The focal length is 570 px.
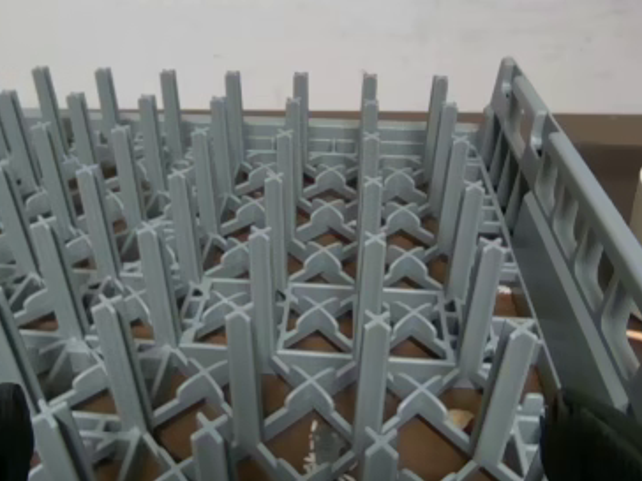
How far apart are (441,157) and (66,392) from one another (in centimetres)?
29.2

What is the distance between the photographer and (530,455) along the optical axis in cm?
26.4

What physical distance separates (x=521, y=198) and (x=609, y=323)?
143mm

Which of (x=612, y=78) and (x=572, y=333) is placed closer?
(x=572, y=333)

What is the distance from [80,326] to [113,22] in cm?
37.2

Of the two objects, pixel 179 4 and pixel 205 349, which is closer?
pixel 205 349

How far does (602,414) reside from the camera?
84 millimetres

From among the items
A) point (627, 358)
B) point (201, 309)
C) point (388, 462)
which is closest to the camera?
point (388, 462)

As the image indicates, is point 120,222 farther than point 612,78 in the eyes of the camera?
No

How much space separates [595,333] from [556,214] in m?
0.086

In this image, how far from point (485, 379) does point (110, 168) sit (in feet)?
1.058

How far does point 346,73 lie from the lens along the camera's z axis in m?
0.588

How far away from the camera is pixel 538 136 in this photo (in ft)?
1.187

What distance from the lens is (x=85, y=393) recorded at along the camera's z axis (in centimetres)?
28.1

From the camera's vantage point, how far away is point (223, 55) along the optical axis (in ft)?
1.888

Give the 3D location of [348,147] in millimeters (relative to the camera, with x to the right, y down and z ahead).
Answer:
(22, -79, 485)

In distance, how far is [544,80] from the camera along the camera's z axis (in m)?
0.598

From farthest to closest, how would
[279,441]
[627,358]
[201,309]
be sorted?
[201,309] > [279,441] > [627,358]

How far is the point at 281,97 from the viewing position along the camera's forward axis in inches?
23.76

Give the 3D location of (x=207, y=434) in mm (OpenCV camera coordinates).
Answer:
(-35, 59, 175)

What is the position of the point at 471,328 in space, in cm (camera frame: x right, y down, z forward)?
(7.3, 4.3, 28.7)

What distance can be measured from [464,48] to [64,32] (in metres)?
0.406

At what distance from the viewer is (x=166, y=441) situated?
0.886 ft
